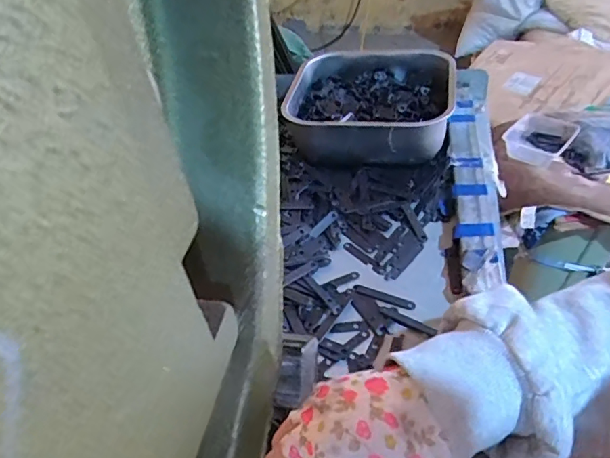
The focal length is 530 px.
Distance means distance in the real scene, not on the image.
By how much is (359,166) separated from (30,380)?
1.679 ft

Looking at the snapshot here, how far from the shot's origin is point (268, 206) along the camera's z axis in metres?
0.156

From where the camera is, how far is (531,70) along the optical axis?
1962 mm

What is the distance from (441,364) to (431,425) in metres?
0.034

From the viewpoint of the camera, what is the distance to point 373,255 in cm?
47.9

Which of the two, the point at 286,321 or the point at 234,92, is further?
the point at 286,321

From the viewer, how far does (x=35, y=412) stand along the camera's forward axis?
2.71 inches

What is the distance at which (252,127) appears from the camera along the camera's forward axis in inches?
5.92

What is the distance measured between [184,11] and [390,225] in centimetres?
38.1

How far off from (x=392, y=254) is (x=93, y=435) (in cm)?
41.1

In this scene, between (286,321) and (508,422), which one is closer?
(508,422)

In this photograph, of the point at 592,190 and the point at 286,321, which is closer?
the point at 286,321

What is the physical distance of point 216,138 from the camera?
15.4 cm

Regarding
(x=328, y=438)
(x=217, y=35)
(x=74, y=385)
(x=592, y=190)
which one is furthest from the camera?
(x=592, y=190)

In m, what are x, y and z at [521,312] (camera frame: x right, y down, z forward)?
(0.120, 0.046, 0.295)

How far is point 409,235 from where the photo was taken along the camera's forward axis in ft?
1.619

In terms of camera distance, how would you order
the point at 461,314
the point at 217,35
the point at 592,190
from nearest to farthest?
the point at 217,35
the point at 461,314
the point at 592,190

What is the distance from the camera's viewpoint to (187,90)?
153 millimetres

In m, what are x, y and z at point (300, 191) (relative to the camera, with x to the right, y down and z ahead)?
(-0.004, -0.038, 0.540)

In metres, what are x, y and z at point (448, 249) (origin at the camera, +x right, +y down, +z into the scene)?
(0.127, 0.018, 0.472)

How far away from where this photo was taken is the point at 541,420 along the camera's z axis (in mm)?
274

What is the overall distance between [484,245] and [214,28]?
35.2 cm

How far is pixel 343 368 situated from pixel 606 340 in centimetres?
17.7
